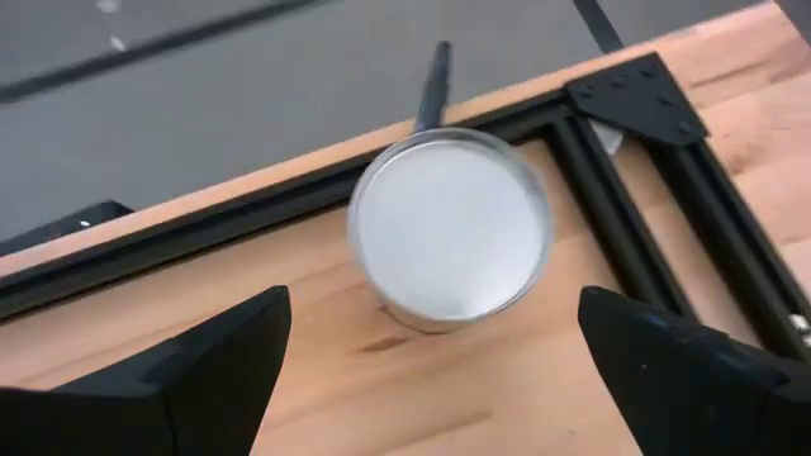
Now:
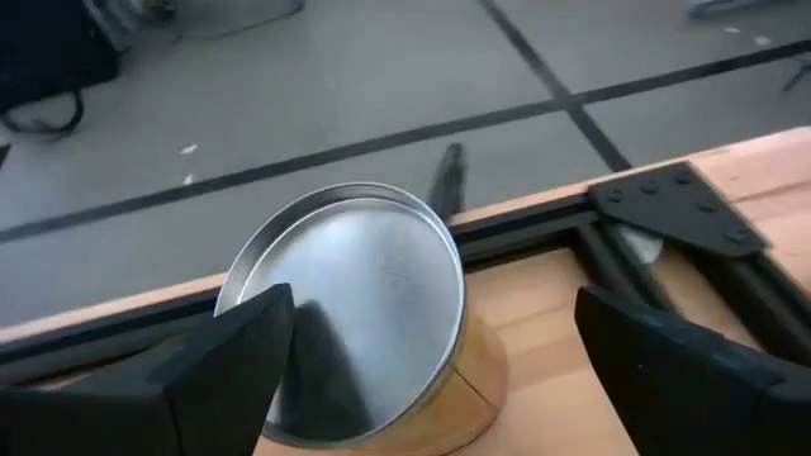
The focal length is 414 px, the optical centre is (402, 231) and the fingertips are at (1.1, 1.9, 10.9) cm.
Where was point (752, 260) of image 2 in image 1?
[693, 147]
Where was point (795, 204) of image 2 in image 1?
[740, 87]
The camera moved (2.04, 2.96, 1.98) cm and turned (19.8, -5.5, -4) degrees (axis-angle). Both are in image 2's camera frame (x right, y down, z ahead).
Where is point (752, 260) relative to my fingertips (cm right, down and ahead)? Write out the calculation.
Same point in image 1: (693, 147)
Lens distortion: small
With the camera's turn undone = (693, 147) rotated by (-19.8, 5.5, 4) degrees = (757, 314)
Parallax in y = 314 - 260 = 54 px
Pixels from centre = 314 - 231 = 83 px
Depth = (focal length * move down - pixels from centre * move ahead) / parallax = (414 * 2.96 - 83 * 1.98) / 54 = (1225.44 - 164.34) / 54 = 1061.1 / 54 = 19.6 cm
Right of the camera: about 16.8 cm
Down from the camera: about 1.4 cm
From the fingertips = (right, down, depth) - fingertips = (16.8, 1.4, 19.6) - (1.1, 1.9, 10.9) = (15.7, -0.5, 8.7) cm
Between the fingers? no
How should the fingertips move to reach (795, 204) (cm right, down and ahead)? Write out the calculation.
Same point in image 1: (740, 87)
Lens distortion: small
With the camera's turn undone = (740, 87) rotated by (-19.8, 5.5, 4) degrees = (797, 255)
Parallax in y = 255 - 204 = 51 px
Pixels from centre = 255 - 231 = 24 px
Depth = (focal length * move down - pixels from centre * move ahead) / parallax = (414 * 2.96 - 24 * 1.98) / 51 = (1225.44 - 47.52) / 51 = 1177.92 / 51 = 23.1 cm
Right of the camera: about 22.2 cm
Down from the camera: about -1.5 cm
From the fingertips = (right, down, depth) - fingertips = (22.2, -1.5, 23.1) - (1.1, 1.9, 10.9) = (21.1, -3.4, 12.2) cm
Between the fingers? no
